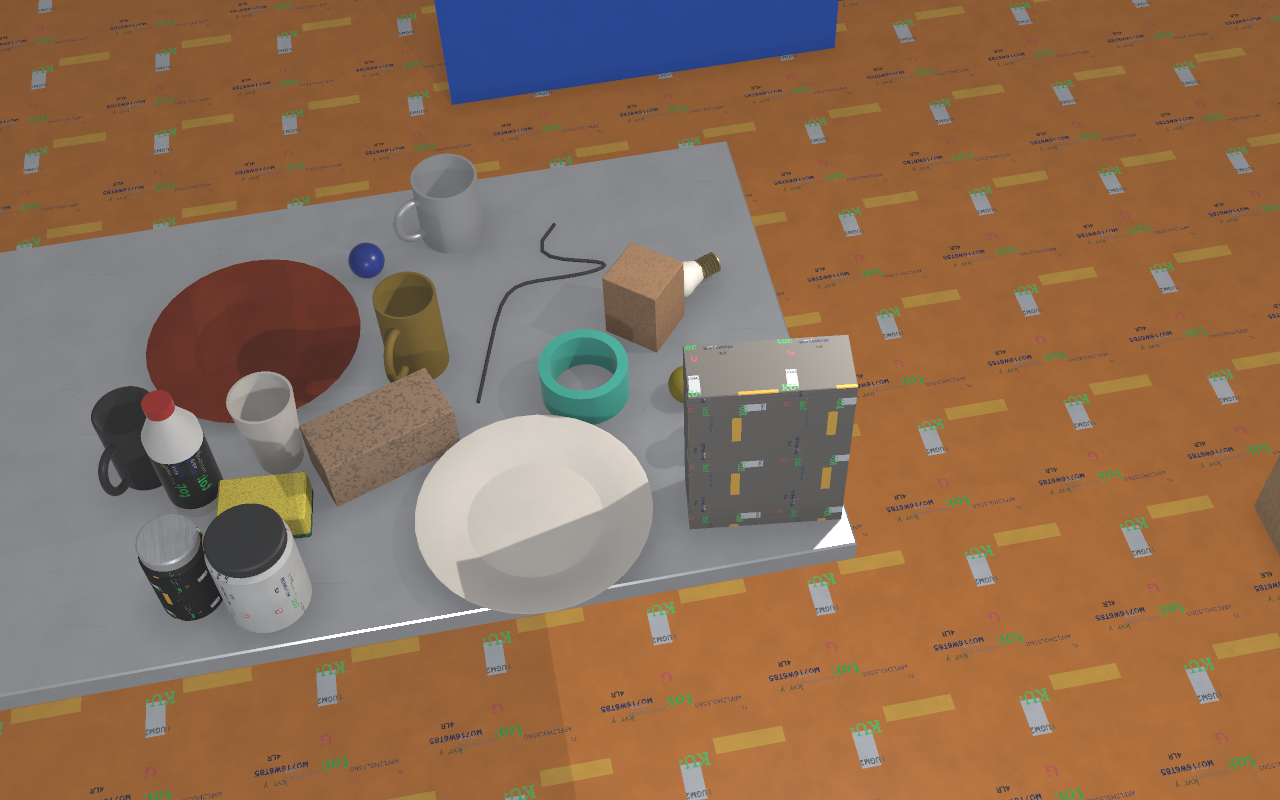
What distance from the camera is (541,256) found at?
6.086 ft

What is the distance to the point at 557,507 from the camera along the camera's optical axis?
5.332ft

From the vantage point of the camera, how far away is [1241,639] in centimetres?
252.3

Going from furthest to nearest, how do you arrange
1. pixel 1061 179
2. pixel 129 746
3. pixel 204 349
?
1. pixel 1061 179
2. pixel 129 746
3. pixel 204 349

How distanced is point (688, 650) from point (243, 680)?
74.0cm

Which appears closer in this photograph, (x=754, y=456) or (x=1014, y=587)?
(x=754, y=456)

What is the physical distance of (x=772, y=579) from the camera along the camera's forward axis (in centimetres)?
262.3

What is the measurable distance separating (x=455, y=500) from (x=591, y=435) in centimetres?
16.3

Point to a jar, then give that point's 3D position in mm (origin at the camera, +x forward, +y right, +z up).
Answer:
(257, 568), at (1459, -365, -161)

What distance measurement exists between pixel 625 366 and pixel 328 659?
1113 mm

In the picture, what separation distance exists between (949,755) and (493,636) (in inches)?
30.29

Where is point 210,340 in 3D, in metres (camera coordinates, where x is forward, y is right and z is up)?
(1.785, -0.501, 0.069)

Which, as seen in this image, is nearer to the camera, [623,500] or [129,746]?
[623,500]

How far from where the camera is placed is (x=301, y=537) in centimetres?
161.5

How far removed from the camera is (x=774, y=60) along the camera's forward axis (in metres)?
3.452

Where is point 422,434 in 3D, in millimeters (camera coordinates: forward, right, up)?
(1630, -232, -37)

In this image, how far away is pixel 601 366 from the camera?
68.72 inches

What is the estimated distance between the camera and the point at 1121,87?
11.016ft
